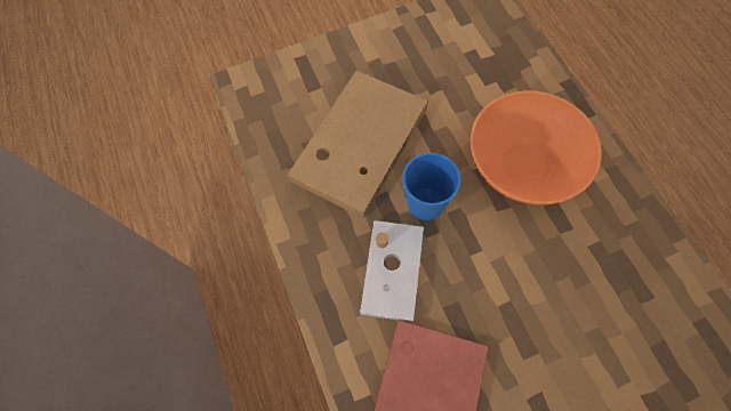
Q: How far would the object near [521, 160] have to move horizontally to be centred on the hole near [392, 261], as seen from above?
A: 10in
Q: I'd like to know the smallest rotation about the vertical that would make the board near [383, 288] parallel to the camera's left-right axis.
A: 82°
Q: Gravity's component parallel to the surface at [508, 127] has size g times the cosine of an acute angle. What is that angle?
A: 52°
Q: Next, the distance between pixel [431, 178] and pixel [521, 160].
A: 6in
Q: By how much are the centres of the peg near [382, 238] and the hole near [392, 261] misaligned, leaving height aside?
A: 1in
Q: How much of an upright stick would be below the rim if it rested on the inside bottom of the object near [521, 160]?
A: 2in
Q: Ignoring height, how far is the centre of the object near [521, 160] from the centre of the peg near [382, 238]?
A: 9in
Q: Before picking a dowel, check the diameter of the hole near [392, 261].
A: 1in
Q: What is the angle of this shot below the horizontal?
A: 68°
